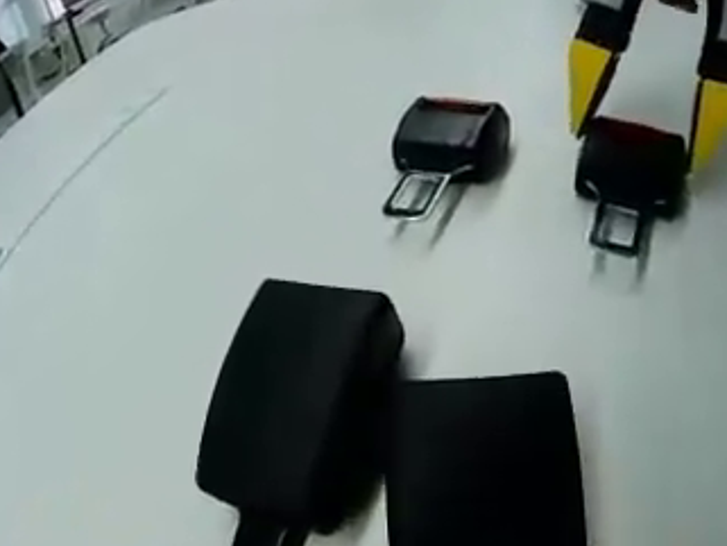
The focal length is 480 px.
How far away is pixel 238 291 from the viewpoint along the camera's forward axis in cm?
21.6

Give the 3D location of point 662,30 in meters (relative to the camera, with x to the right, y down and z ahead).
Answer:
(0.264, -0.247, 0.355)

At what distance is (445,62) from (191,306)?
0.817ft

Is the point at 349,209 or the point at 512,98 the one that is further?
the point at 512,98

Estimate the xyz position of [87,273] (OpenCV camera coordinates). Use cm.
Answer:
(-17.0, -0.6, 26.0)

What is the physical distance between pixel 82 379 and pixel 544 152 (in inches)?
10.35

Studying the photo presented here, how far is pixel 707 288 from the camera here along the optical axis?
0.538ft

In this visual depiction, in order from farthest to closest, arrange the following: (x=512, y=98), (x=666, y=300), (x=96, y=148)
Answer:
(x=96, y=148)
(x=512, y=98)
(x=666, y=300)

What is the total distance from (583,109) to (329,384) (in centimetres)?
17.4

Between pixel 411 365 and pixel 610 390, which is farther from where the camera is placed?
pixel 411 365

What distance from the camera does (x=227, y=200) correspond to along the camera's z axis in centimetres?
26.5

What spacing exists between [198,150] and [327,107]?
93 millimetres

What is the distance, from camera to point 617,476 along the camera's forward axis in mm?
127

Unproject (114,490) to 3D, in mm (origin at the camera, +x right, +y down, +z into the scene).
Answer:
(-107, 81, 164)

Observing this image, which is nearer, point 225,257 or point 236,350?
point 236,350

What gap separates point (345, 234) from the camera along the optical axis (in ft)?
0.738

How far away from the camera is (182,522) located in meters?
0.150

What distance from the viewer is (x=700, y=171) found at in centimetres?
21.2

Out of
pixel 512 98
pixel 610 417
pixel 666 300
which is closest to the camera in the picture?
pixel 610 417

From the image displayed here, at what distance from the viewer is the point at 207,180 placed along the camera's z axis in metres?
0.287

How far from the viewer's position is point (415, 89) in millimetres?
311

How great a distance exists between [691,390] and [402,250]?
13.2cm

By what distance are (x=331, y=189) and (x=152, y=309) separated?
4.29 inches
